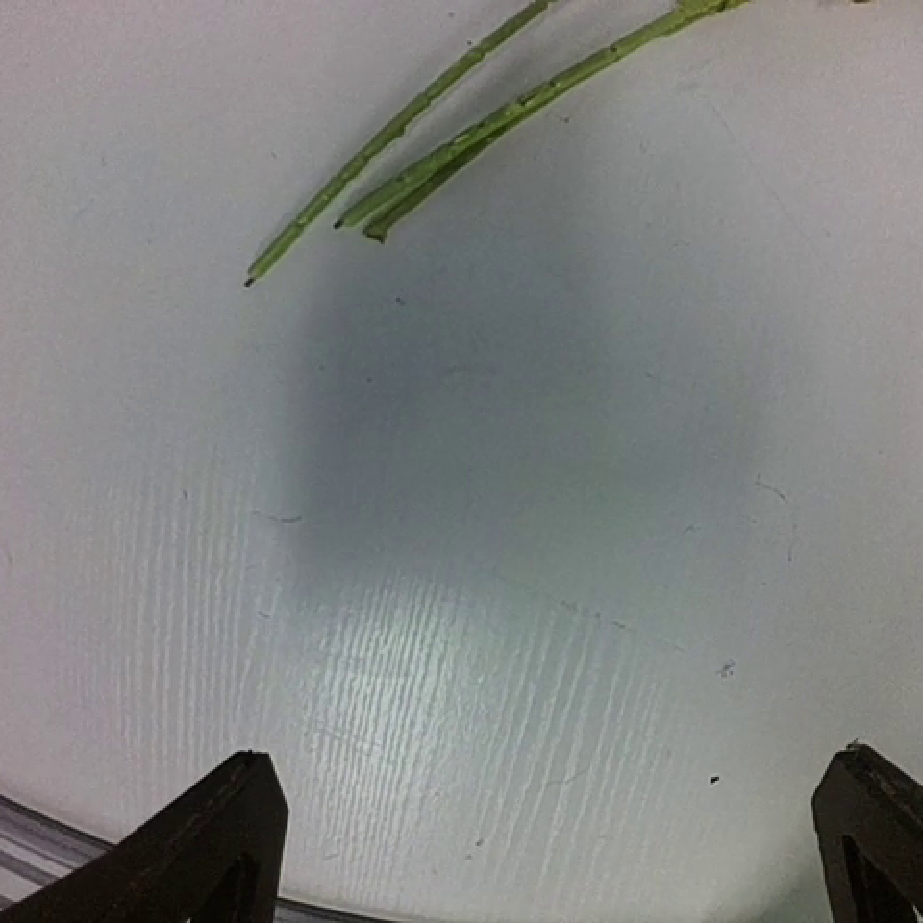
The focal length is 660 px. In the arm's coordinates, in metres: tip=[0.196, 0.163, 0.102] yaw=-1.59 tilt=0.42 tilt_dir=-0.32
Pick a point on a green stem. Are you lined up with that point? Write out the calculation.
Green stem: at (472, 58)
Where the gripper would land: (509, 605)
Offset right in the image ~ -0.012 m
Offset up in the image ~ 0.175 m
Image right, in the arm's axes = (cos(yaw), sin(yaw)) = (cos(-1.59), sin(-1.59)) = (-0.019, -1.000)
Image up, in the arm's axes = (-sin(yaw), cos(yaw)) = (1.000, -0.019)
Move = offset right * image right + offset up * image up = -0.012 * (-0.019, -1.000) + 0.175 * (1.000, -0.019) = (0.175, 0.009) m
Goal = tip + move = (0.196, 0.163) + (0.175, 0.009) = (0.371, 0.172) m
Distance to move = sqrt(0.175**2 + 0.009**2) = 0.175 m
Lined up (within 0.02 m)? 0.175 >= 0.02, so no
